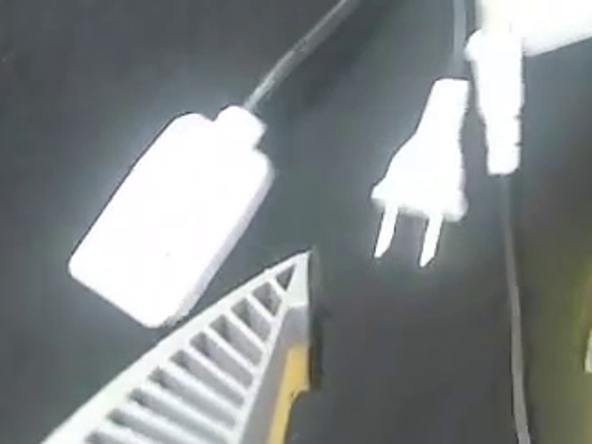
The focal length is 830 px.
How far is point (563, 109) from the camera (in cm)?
23.7
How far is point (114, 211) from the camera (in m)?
0.21
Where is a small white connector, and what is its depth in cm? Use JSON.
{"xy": [495, 87], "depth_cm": 23.1}
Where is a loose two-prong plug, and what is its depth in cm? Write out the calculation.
Pixel: (427, 175)
Endpoints: (388, 169), (465, 172)
Size in pixels = √((465 − 388)² + (172 − 169)²) = 77 px
Physical size ≈ 2.1 cm
Distance = focal length × physical size / size in pixels = 830 × 2.1 / 77 = 22.6 cm
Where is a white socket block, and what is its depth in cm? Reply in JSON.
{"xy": [171, 213], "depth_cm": 20.7}
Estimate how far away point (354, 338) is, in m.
0.22
